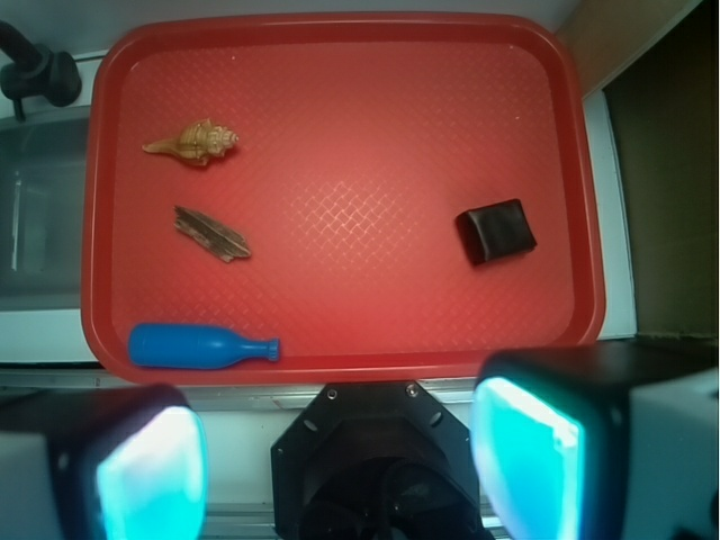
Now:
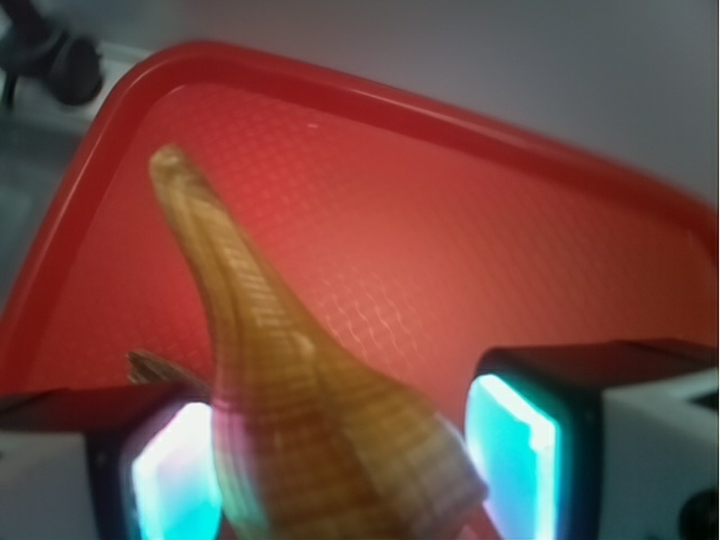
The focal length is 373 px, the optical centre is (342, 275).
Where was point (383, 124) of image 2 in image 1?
[276, 41]
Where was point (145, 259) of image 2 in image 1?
[160, 174]
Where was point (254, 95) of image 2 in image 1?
[188, 51]
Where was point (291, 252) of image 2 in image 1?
[247, 139]
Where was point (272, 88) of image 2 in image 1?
[198, 43]
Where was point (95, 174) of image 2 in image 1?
[107, 136]
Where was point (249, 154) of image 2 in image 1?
[199, 90]
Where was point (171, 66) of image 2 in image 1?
[128, 52]
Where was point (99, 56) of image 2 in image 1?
[75, 60]
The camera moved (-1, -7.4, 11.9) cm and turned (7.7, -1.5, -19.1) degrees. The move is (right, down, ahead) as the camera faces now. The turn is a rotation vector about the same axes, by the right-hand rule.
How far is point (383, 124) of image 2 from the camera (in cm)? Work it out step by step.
In image 1: (276, 41)
Lens distortion: too large to triangulate
Estimated depth: about 20.3 cm
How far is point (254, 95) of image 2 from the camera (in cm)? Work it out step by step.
In image 1: (188, 51)
Lens distortion: too large to triangulate
Estimated depth: about 20.6 cm
